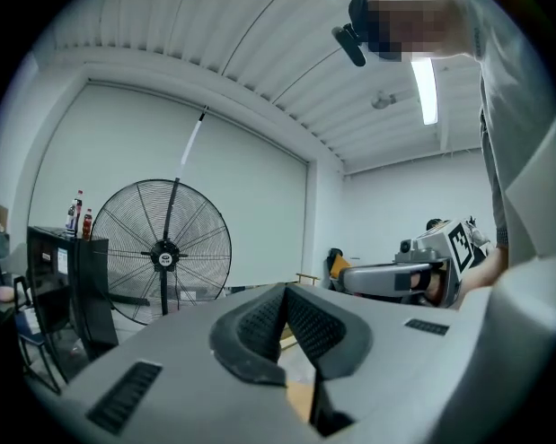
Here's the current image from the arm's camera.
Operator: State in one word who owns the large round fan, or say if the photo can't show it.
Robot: Unknown
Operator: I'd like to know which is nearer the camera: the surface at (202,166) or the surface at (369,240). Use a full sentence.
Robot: In this photo, of the surface at (202,166) and the surface at (369,240), the one closer to the camera is the surface at (202,166).
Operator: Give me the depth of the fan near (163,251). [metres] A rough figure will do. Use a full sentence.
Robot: The depth at the fan near (163,251) is 0.6 m.
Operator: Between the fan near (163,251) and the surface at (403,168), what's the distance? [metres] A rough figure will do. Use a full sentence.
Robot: The surface at (403,168) lies at a distance from the fan near (163,251) of about 3.1 m.
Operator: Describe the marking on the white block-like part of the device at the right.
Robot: A black-and-white square marker
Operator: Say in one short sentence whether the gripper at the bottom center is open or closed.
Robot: The gripper looks closed or nearly closed, with its fingertips close together.
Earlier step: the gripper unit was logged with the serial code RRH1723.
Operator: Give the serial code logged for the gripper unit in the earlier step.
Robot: Serial code RRH1723
